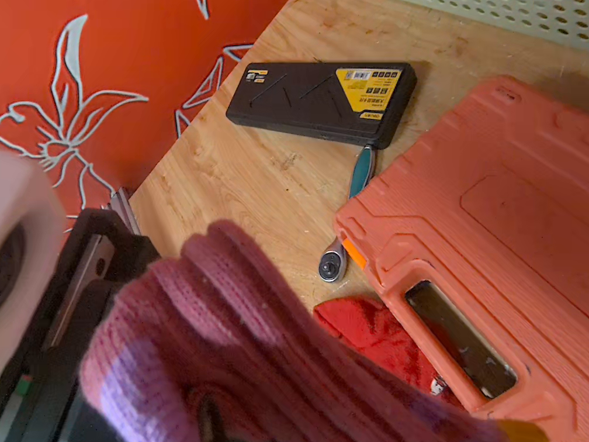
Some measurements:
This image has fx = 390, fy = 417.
Estimate the extra distance from the camera to the spot at [582, 37] compared with the spot at [569, 308]. In millimetres, please. A rough figure will do. Leave out the unit.
86
Estimate depth: the spot at [557, 427]. In millimetres, please. A rough figure will do. Leave out the unit.
297
How far from the camera would you say the spot at [312, 177] is? In millimetres, please. A rough figure will do. Leave out the unit.
512
quick check: the spot at [345, 109] or the spot at [185, 200] closer to cam?
spot at [345, 109]
what is distance between the spot at [582, 37] and the spot at [345, 109]
In millimetres, please. A rough figure will do. Leave out the unit.
199
